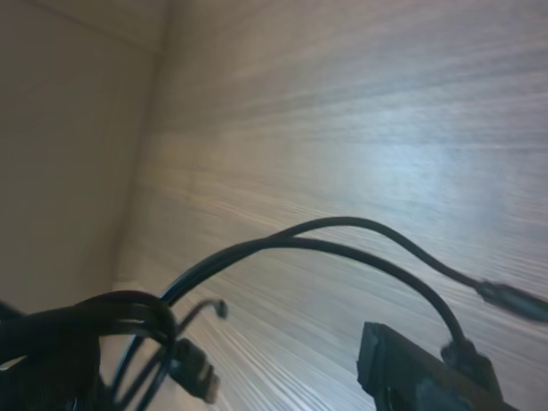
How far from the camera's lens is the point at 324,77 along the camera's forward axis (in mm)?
375

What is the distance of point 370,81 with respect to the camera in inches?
13.07

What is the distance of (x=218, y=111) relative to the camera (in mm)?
522

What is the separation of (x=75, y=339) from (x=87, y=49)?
739mm

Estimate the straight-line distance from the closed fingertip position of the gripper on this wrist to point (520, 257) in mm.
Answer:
207

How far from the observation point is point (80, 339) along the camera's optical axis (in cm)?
7.9

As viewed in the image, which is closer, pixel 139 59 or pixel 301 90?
pixel 301 90

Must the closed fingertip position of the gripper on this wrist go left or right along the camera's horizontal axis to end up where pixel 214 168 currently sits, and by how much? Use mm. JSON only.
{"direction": "left", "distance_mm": 73}

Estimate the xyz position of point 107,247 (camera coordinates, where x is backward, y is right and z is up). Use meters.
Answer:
(-0.740, -0.346, -0.087)

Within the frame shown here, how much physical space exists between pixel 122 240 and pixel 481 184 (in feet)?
2.203

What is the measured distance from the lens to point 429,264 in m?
0.271

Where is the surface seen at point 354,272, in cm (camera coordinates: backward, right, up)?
(-31.5, 6.6, -5.5)

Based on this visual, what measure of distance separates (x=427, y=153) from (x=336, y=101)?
0.110 m

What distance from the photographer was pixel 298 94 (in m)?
0.399

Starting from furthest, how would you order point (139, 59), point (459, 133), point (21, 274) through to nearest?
point (139, 59)
point (21, 274)
point (459, 133)

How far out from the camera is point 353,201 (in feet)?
1.072

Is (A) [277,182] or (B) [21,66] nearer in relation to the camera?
(A) [277,182]

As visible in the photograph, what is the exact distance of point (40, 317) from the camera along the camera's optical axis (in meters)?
0.076

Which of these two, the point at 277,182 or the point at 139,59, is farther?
the point at 139,59

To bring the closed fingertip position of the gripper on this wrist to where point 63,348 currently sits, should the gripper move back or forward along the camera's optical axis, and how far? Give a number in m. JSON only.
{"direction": "back", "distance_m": 0.023}

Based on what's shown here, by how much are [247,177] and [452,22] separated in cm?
25.2

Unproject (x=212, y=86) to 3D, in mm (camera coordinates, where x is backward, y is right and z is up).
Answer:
(-545, -92, 178)

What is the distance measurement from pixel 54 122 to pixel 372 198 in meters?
0.611

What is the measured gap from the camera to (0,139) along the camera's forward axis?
60.0cm

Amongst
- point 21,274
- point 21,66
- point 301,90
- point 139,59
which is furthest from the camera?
point 139,59

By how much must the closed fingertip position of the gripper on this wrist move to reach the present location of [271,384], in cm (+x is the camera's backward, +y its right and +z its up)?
(-27.4, 0.7, -14.3)

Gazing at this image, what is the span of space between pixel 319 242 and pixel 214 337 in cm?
20.1
